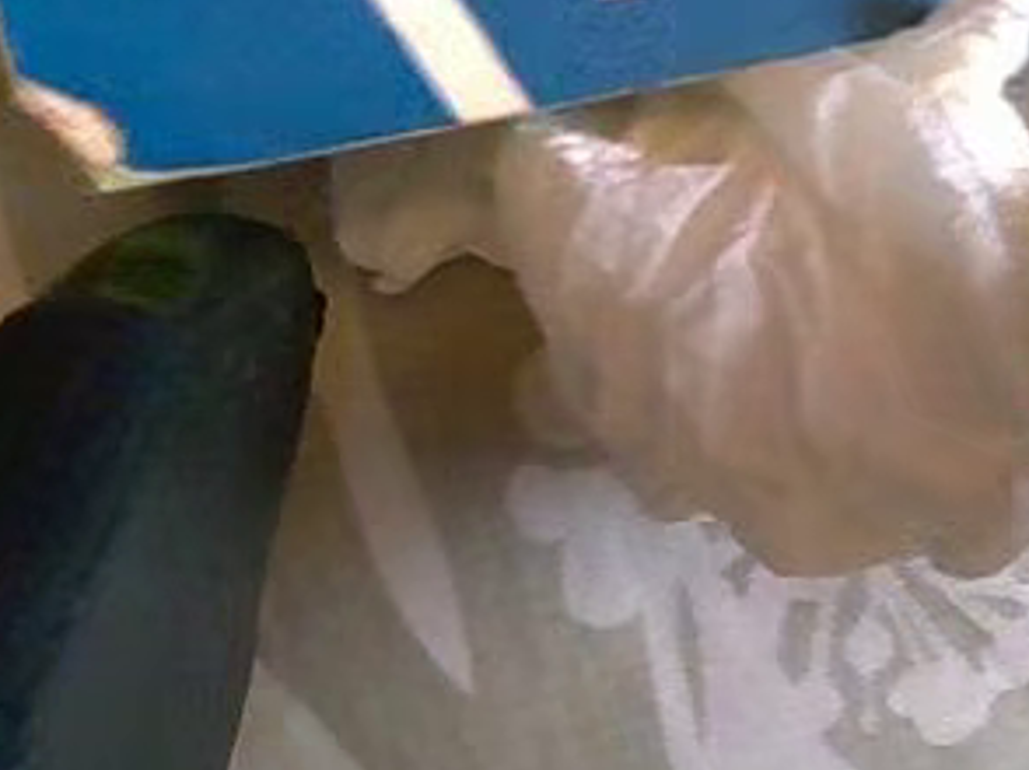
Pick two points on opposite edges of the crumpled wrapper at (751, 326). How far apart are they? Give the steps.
Real size: about 3.6 cm
Edges: (686, 90), (821, 576)
Size in pixels = sqrt((821 - 686)^2 + (576 - 90)^2) = 504 px
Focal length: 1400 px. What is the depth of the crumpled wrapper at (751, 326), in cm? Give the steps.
Depth = focal length * real size / size in pixels = 1400 * 3.6 / 504 = 10.0 cm
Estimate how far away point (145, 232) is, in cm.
8.5
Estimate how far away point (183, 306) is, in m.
0.076
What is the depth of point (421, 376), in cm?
11.2
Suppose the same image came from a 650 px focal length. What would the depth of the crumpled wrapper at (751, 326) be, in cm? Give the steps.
Depth = focal length * real size / size in pixels = 650 * 3.6 / 504 = 4.6 cm
